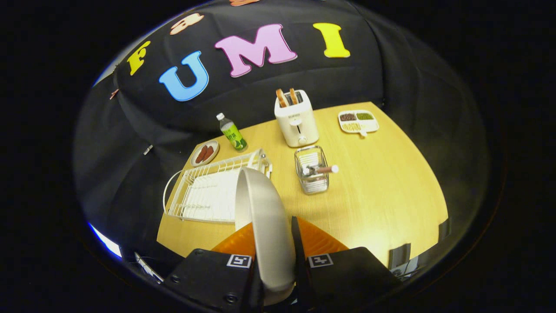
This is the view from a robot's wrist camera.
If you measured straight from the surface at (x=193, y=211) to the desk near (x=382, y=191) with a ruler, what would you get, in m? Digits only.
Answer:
0.620
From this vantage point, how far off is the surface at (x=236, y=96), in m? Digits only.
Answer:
0.650
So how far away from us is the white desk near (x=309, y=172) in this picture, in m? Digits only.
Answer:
No white desk in this image
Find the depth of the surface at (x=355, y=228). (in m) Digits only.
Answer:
0.257
